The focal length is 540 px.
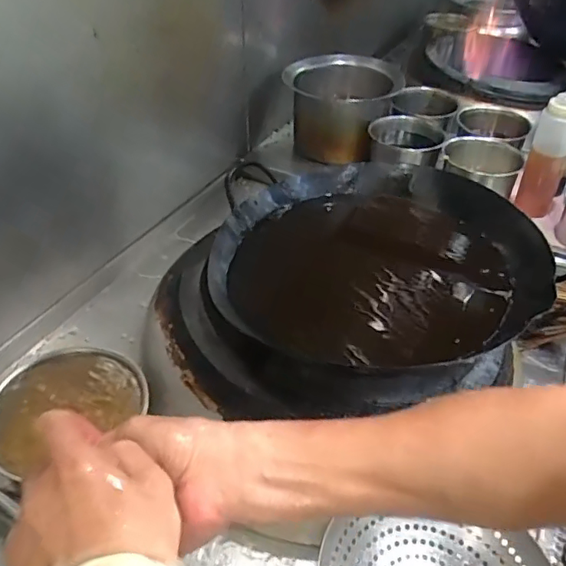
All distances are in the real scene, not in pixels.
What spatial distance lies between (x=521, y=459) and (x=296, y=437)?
144 millimetres

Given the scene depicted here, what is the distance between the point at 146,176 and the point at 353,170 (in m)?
0.483

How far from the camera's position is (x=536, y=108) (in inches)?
53.93

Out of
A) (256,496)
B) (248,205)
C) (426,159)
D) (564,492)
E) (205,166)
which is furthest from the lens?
(205,166)

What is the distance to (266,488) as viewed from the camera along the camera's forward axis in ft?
1.182

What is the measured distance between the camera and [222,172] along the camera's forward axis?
121.8 centimetres

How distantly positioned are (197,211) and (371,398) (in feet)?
2.166

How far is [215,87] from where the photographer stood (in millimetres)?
1116

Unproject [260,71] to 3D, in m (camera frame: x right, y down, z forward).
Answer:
(-0.054, -0.511, 1.287)

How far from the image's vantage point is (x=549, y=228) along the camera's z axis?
1079mm

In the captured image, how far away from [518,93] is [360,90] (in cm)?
47.7

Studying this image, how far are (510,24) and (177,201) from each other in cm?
151.4

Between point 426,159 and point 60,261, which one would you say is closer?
point 60,261

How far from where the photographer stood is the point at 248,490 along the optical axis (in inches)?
14.18

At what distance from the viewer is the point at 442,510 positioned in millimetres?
343

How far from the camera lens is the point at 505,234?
74.2 cm

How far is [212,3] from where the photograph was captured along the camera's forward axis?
3.264ft

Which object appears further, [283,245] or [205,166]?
[205,166]

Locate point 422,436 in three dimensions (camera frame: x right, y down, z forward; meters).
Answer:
(0.089, 0.098, 0.344)

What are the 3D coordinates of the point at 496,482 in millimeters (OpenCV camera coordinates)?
(132, 122, 328)

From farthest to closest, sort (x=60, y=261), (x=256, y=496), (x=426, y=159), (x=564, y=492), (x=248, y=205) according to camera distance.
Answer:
(x=426, y=159), (x=60, y=261), (x=248, y=205), (x=256, y=496), (x=564, y=492)

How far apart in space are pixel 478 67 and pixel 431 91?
0.588 m

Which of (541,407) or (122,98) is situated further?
(122,98)
